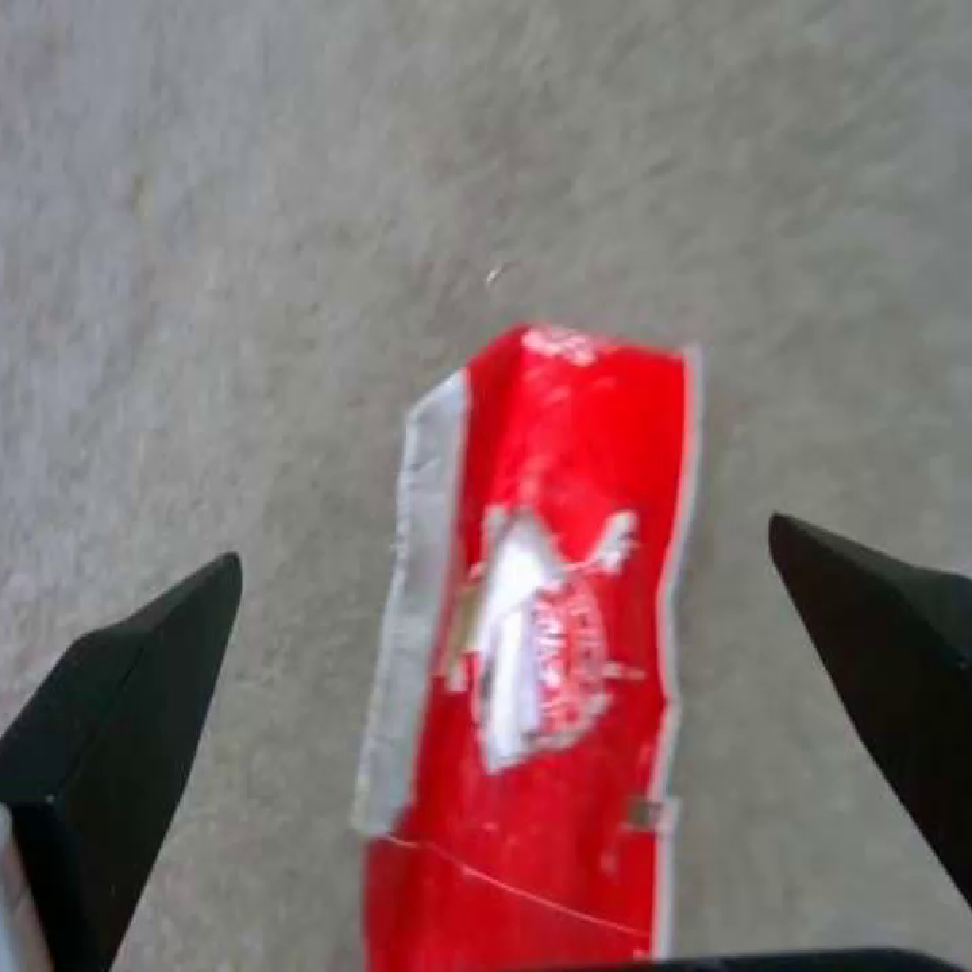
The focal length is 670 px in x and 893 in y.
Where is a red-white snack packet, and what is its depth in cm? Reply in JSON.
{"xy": [516, 812], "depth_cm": 16.5}
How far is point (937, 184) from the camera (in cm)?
22.5
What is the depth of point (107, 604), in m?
0.227
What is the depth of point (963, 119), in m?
0.230
